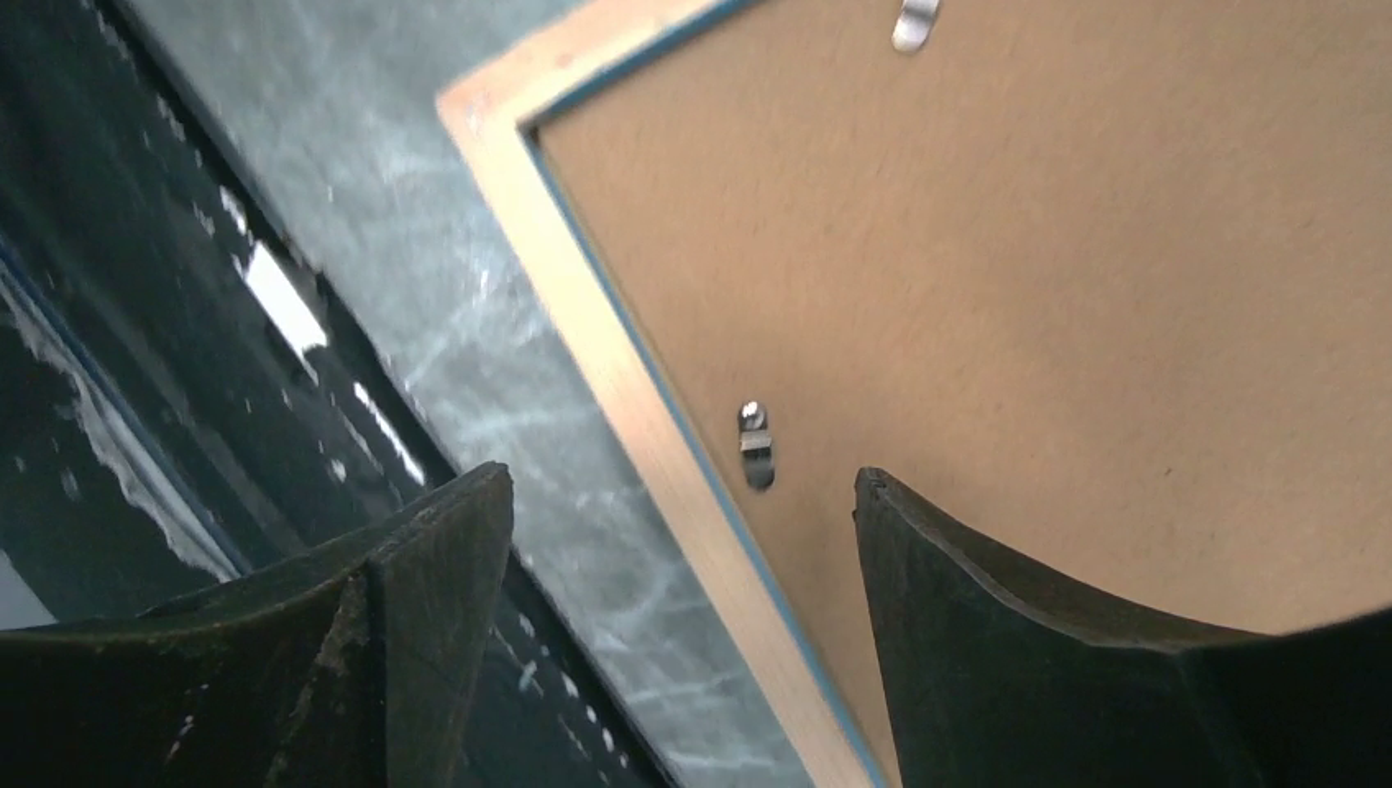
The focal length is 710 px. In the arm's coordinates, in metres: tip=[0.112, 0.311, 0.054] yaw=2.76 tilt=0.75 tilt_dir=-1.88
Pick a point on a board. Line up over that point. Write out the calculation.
Board: pixel (1011, 245)
Going straight down, the gripper lands at: (694, 453)
Error right in the picture ~ 0.077 m
Error up in the picture ~ 0.050 m
Picture right, in the arm's axes = (cos(yaw), sin(yaw)) = (cos(2.76), sin(2.76)) = (-0.928, 0.372)
Picture up, in the arm's axes = (-sin(yaw), cos(yaw)) = (-0.372, -0.928)
Move = error right * picture right + error up * picture up = 0.077 * (-0.928, 0.372) + 0.050 * (-0.372, -0.928) = (-0.090, -0.018) m
New position = tip + move = (0.112, 0.311) + (-0.090, -0.018) = (0.022, 0.293) m
Length of the move = sqrt((-0.090)**2 + (-0.018)**2) = 0.092 m
Already lined up (within 0.02 m)? 0.092 >= 0.02, so no
